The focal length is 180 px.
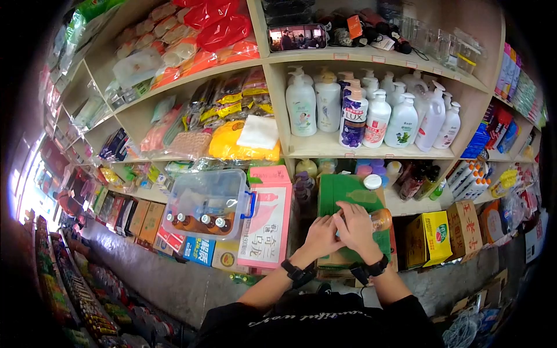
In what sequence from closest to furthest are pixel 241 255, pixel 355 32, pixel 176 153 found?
1. pixel 355 32
2. pixel 241 255
3. pixel 176 153

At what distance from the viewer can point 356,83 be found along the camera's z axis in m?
0.53

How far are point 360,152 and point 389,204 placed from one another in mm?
471

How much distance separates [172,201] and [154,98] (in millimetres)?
555

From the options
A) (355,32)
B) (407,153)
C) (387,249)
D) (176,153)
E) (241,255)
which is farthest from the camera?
(176,153)

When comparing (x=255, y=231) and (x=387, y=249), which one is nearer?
(x=387, y=249)

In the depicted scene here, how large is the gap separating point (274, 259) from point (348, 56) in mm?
600

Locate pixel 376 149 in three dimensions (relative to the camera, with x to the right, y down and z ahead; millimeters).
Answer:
(371, -71, 626)

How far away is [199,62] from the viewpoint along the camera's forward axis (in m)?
0.43

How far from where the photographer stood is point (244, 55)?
0.40 metres

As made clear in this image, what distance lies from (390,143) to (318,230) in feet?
1.50

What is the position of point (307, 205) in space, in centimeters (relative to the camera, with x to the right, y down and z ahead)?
(11.5, 16.9, 77.5)

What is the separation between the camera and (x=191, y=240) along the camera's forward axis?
0.79 meters

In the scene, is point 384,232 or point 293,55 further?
point 384,232

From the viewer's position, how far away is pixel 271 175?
25.70 inches

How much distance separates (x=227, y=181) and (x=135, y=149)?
2.015ft

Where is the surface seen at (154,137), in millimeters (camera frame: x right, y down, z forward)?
(-629, -146, 716)

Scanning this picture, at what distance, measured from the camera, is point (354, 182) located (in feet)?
1.84

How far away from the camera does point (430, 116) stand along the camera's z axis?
489mm

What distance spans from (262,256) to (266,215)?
14.7 centimetres

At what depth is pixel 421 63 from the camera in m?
0.32

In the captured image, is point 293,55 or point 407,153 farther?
point 407,153

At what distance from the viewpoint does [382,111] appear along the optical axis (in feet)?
1.66
